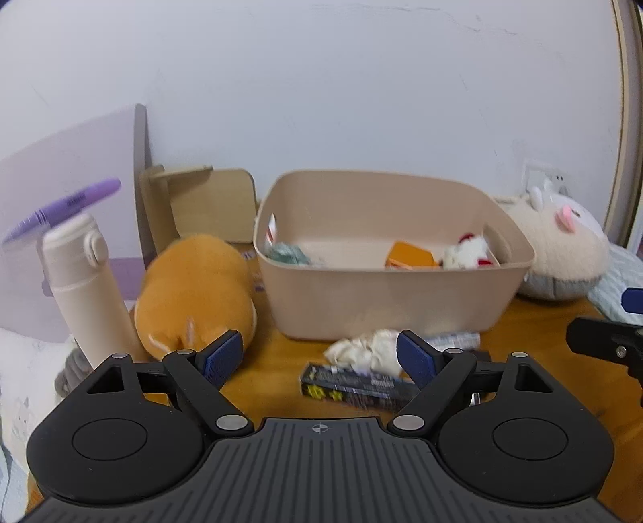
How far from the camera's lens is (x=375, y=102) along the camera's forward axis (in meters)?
0.481

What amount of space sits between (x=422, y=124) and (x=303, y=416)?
520 mm

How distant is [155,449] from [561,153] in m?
0.832

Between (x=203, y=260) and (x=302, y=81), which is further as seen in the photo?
(x=302, y=81)

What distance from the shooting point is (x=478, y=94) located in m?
0.462

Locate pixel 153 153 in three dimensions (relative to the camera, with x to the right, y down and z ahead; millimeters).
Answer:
(-333, -230, 508)

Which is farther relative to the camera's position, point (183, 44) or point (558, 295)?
point (183, 44)

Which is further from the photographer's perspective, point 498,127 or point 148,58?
point 498,127

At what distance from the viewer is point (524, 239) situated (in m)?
0.288

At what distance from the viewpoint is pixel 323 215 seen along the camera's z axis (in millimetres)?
429

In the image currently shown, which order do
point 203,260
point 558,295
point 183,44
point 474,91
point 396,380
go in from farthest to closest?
1. point 474,91
2. point 183,44
3. point 558,295
4. point 203,260
5. point 396,380

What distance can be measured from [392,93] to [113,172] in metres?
0.539

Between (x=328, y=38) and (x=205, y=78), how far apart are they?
235 millimetres

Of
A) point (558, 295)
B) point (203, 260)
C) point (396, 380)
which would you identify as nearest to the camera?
point (396, 380)

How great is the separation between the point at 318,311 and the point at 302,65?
433mm

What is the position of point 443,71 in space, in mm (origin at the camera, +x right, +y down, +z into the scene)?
(236, -372, 445)

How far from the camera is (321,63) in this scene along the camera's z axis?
0.444 metres

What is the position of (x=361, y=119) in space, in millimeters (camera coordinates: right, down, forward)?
(76, -271, 497)

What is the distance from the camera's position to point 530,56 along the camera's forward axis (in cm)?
40.3

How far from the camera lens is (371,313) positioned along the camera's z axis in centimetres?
27.3

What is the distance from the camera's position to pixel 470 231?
0.409 m

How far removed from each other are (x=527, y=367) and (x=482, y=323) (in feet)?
0.835

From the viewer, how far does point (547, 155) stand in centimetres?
51.3
